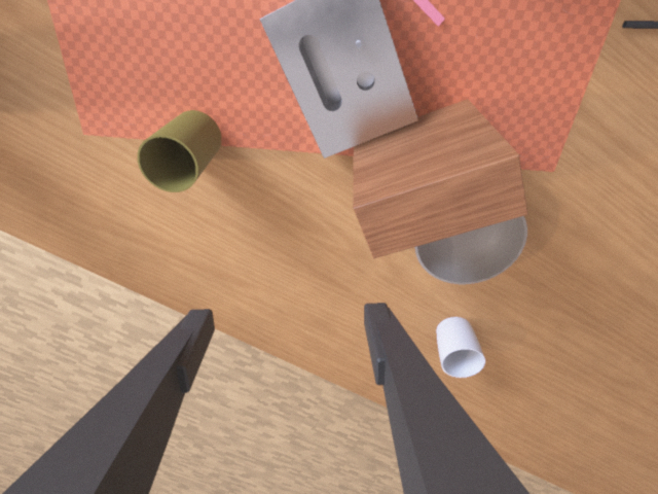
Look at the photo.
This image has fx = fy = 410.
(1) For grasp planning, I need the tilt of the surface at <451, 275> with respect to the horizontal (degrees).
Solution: 72 deg
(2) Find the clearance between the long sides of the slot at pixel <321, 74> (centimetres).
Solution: 2 centimeters
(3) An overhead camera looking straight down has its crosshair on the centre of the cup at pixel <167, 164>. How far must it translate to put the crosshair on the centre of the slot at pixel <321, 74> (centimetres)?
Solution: 17 centimeters
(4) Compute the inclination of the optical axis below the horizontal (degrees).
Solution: 57 deg
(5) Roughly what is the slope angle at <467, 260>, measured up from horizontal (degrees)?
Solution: 49 deg
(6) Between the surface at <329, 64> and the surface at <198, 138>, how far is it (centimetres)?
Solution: 15 centimeters
